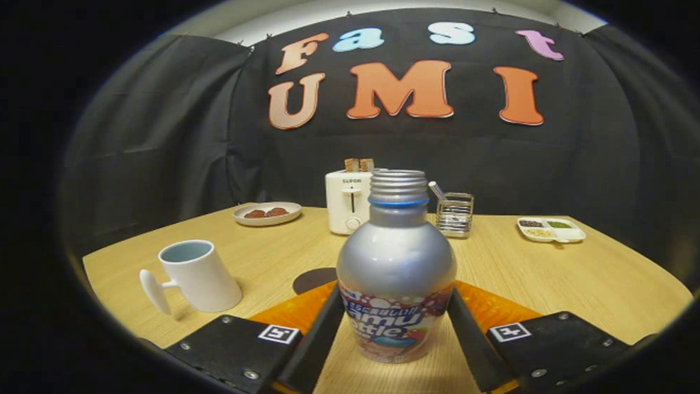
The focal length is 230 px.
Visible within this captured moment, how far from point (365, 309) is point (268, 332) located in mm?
53

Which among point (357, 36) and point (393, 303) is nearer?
point (393, 303)

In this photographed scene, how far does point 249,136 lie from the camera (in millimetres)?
941

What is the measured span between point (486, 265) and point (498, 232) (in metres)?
0.180

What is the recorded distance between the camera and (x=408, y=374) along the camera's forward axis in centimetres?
12.6

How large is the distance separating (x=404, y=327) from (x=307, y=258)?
330 millimetres

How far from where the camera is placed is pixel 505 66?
21.46 inches

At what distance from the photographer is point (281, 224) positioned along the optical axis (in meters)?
0.622

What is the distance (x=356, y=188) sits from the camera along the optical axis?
0.481 m

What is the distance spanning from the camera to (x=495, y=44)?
1.738 ft

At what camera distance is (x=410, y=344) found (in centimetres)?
11.3

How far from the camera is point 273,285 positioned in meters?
0.309

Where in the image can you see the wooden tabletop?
(601,280)

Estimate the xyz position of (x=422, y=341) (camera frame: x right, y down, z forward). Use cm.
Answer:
(4.2, 10.6, 11.5)

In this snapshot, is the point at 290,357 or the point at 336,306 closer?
the point at 290,357

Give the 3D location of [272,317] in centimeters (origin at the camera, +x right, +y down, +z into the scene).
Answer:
(-4.2, 6.8, 9.8)

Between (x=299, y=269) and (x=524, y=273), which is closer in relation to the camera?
(x=524, y=273)

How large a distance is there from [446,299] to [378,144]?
2.381ft
